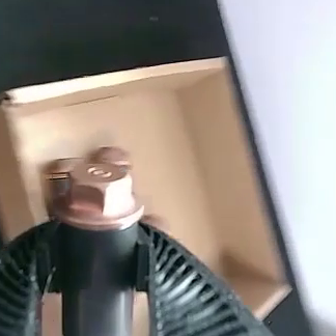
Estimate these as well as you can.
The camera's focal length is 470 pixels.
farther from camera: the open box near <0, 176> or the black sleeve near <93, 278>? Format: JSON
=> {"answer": "open box"}
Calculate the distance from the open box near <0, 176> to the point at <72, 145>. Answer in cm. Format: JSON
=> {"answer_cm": 6}
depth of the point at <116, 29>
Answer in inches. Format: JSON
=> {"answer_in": 12}
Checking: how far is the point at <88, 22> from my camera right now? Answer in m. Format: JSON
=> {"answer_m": 0.28}
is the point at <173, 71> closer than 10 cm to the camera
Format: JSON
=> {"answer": false}
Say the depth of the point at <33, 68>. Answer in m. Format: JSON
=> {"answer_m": 0.25}
